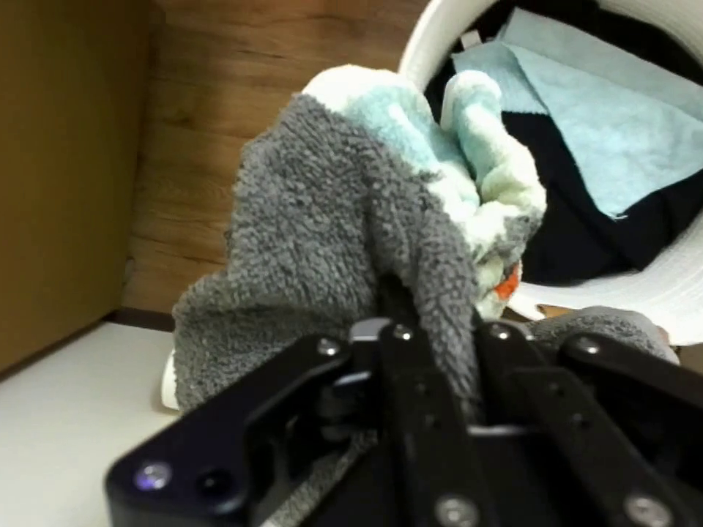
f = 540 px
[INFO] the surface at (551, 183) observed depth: 65.9 cm
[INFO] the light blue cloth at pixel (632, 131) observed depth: 63.7 cm
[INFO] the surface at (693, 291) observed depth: 58.8 cm
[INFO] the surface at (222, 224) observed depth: 130.3 cm
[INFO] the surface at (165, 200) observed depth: 128.8 cm
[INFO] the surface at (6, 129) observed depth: 75.0 cm
